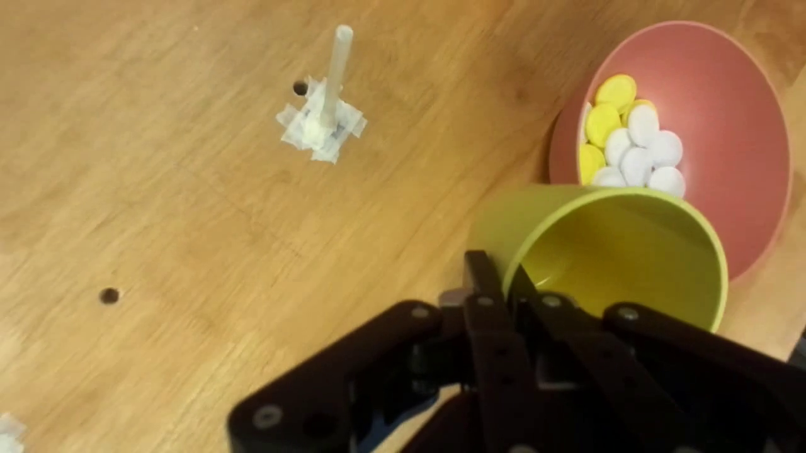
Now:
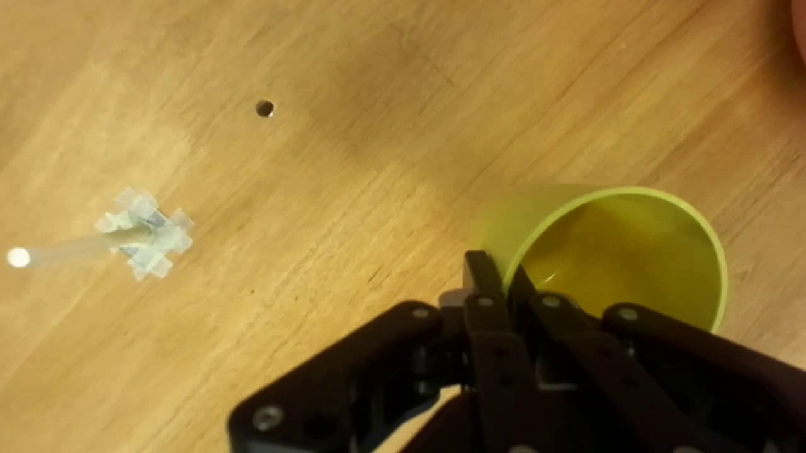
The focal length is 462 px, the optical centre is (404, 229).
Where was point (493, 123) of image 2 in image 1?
[340, 284]
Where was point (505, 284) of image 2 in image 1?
on the gripper
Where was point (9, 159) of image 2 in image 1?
out of view
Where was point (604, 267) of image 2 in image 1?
hidden
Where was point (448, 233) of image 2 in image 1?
hidden
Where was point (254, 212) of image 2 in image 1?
[100, 403]
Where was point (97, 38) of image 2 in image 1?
out of view
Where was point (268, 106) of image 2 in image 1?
[113, 293]
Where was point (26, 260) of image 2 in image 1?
out of view
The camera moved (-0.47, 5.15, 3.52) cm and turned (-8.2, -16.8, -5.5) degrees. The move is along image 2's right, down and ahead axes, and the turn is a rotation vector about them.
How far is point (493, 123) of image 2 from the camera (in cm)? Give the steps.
In image 1: (340, 284)
Lens distortion: small
Without the rotation = (340, 284) rotated by (8.2, 16.8, 5.5) degrees = (475, 217)
Shift in y = 217 − 123 = 94 px
Pixels from centre = 217 − 229 = -12 px
Depth = (focal length × move down − pixels from centre × move ahead) / shift = (462 × 5.15 − (-12) × 3.52) / 94 = (2379.3 − (-42.24)) / 94 = 2421.54 / 94 = 25.8 cm
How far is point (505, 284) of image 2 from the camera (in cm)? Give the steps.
In image 1: it moves with the camera, so can't triangulate
Estimated depth ≈ 14.4 cm
